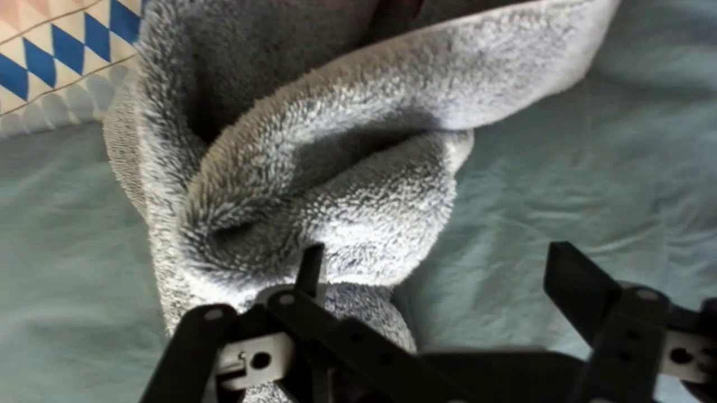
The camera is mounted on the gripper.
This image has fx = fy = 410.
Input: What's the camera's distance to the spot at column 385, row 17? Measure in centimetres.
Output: Approximately 24.9 centimetres.
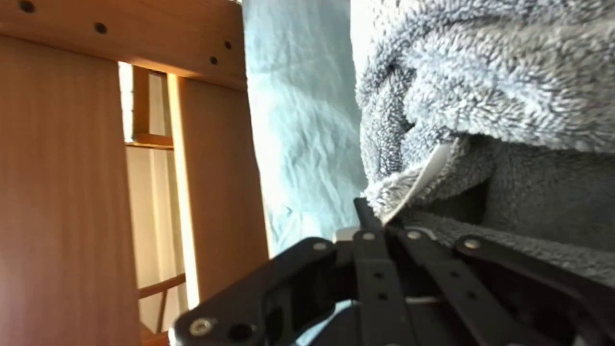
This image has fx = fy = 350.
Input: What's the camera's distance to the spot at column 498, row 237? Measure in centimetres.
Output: Approximately 13.7 centimetres.
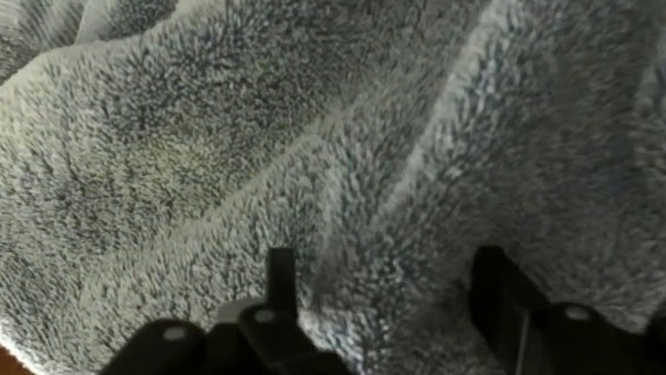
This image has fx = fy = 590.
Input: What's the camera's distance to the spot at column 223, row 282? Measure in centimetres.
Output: Approximately 16.8 centimetres.
